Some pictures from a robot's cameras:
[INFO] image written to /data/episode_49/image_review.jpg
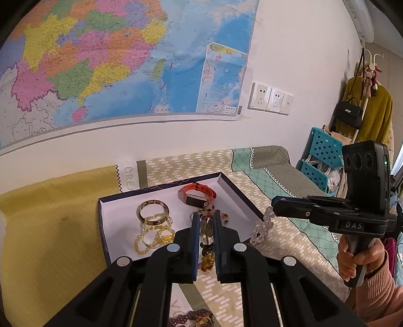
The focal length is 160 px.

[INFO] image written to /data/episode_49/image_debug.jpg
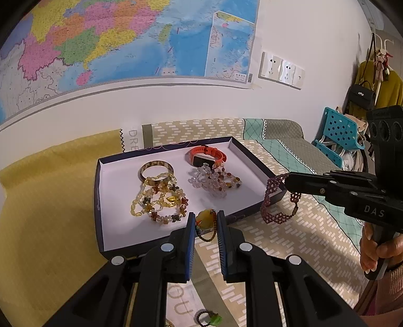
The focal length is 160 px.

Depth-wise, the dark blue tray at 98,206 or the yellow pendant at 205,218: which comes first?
The yellow pendant.

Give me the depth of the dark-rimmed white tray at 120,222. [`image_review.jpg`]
~10.4 inches.

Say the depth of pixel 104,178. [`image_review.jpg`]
~12.8 inches.

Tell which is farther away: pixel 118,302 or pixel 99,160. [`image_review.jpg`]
Pixel 99,160.

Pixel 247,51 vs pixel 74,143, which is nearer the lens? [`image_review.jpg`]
Pixel 74,143.

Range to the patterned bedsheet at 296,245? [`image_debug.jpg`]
~7.6 inches.

